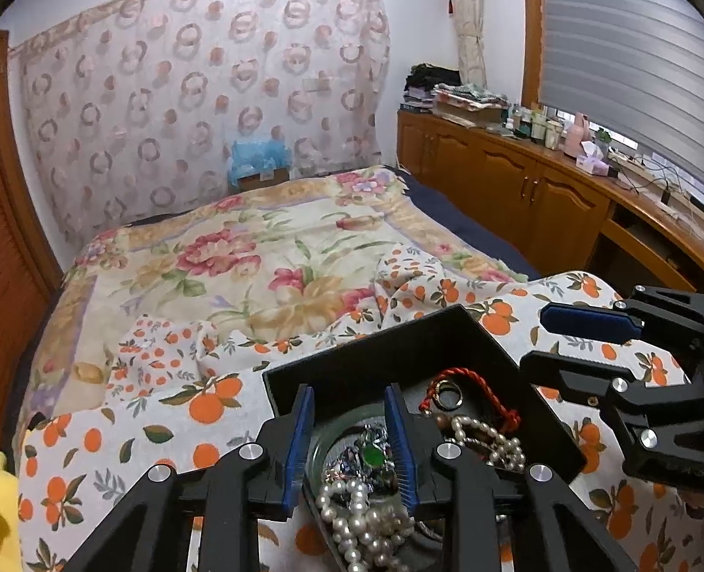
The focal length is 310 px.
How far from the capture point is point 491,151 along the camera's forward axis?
1.34 m

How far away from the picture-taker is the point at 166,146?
143.6 cm

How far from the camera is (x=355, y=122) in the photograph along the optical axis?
181.5cm

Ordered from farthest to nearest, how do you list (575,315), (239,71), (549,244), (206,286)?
(239,71), (549,244), (206,286), (575,315)

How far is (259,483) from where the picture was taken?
0.209ft

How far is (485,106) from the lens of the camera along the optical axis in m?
1.30

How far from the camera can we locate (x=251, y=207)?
1.12 m

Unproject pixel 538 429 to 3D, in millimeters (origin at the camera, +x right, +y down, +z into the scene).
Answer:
(105, 77, 135)

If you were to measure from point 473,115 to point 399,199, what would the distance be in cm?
78.0

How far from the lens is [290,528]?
5.18 inches

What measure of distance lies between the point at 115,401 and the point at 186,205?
1.57 metres

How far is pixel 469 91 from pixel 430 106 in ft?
1.30

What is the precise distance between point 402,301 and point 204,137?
5.357 ft

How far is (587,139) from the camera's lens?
1.01 metres

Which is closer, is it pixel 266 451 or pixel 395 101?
pixel 266 451

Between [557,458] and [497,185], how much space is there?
1528 mm

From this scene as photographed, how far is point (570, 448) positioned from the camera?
0.371ft

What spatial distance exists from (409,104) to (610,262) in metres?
1.59

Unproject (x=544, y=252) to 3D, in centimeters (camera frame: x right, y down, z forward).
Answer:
(89.0, -17.7, 123.0)

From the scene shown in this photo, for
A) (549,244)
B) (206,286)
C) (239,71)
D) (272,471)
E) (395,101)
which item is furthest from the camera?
(395,101)

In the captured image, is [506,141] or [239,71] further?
[239,71]

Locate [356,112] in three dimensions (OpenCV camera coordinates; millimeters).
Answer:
(30, -1130, 1775)

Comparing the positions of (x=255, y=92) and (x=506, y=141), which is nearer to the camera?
(x=506, y=141)
